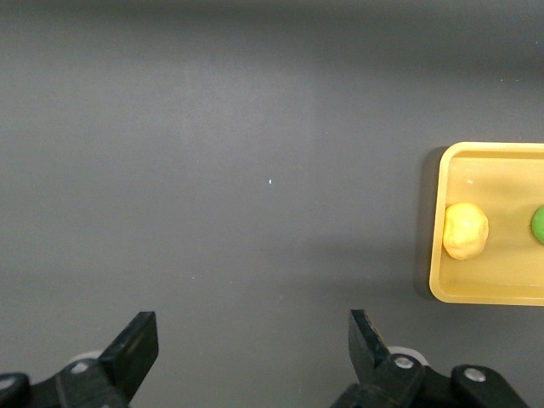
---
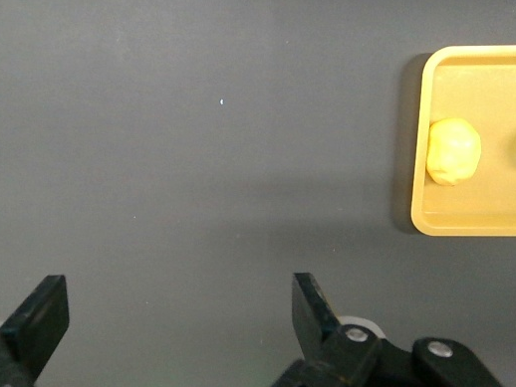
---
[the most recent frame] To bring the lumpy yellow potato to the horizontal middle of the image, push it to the left.
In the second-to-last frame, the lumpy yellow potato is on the right.
